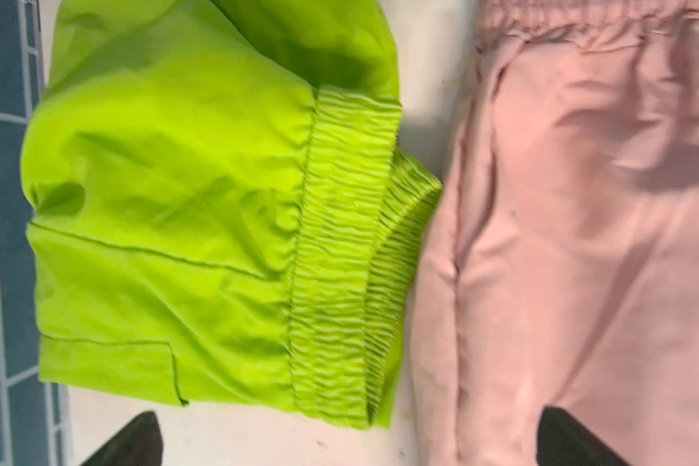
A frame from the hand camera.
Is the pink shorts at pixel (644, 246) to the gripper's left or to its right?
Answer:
Right
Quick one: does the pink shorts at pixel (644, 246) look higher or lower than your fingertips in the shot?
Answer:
Higher
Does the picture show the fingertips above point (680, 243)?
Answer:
No
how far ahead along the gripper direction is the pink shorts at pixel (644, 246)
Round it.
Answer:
5 in
